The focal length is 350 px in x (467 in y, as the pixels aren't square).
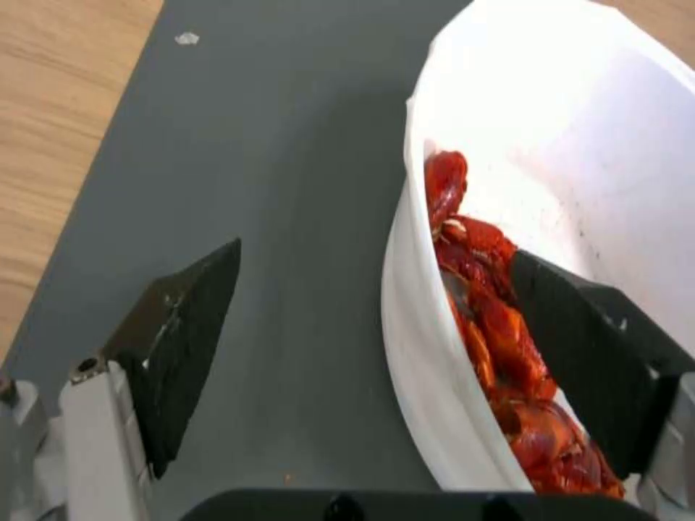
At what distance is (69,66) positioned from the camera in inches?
8.60

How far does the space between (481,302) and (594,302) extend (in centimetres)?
10.8

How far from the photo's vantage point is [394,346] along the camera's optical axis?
0.595 ft

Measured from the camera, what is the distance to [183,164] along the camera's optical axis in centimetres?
21.8

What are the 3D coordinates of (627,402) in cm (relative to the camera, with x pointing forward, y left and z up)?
(7.7, -6.2, -2.4)

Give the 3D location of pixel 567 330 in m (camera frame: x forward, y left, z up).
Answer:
(0.095, -0.060, -0.014)

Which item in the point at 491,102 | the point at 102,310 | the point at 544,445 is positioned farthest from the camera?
the point at 491,102

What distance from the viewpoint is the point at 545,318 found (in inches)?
4.11

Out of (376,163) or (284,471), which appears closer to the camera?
(284,471)

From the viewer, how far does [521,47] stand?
20.1 cm

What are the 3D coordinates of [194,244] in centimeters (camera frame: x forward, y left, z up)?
(20.4, 9.0, 0.7)

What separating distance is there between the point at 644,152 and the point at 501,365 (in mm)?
137

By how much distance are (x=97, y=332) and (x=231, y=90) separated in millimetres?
144

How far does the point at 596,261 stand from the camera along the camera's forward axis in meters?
0.24

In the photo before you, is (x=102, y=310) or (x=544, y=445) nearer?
(x=544, y=445)

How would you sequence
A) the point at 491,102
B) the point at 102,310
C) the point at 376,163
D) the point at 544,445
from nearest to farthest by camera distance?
1. the point at 544,445
2. the point at 102,310
3. the point at 491,102
4. the point at 376,163

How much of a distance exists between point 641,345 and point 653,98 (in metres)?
0.18

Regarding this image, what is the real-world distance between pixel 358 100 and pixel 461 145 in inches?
3.40

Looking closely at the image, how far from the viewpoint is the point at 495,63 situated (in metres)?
0.20

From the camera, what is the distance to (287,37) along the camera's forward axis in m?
0.28

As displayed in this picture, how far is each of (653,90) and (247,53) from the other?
0.26 meters

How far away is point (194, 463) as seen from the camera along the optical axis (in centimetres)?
17.0

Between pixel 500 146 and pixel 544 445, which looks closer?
pixel 544 445
